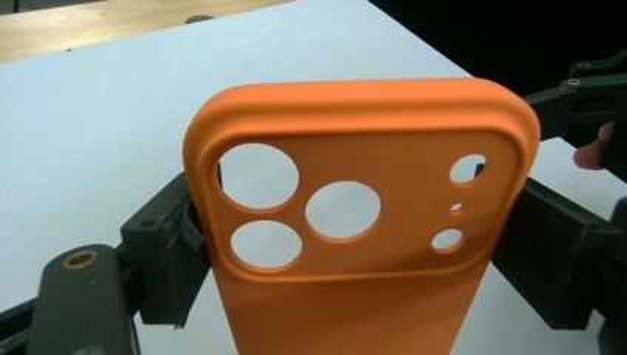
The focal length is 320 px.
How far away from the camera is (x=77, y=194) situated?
0.700ft

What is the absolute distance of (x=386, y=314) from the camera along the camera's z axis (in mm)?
95

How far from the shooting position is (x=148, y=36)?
0.322 m

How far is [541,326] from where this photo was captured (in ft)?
0.790

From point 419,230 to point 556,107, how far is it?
120 millimetres

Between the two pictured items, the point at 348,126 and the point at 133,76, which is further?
the point at 133,76

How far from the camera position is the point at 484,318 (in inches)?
9.20

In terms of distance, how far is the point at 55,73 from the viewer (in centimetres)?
26.6

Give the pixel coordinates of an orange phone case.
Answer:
(363, 222)

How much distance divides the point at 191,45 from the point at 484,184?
0.335 metres

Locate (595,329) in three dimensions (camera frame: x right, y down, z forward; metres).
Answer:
(0.221, 0.119, 0.250)

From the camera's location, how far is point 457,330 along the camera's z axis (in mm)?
101

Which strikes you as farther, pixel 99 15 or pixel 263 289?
pixel 99 15

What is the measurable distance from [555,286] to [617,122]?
13.2cm

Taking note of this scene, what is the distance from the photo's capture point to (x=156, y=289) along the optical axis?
70mm

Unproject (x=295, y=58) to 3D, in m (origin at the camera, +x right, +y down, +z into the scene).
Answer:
(-0.021, -0.134, 0.361)

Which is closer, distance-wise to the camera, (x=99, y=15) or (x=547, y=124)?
(x=547, y=124)
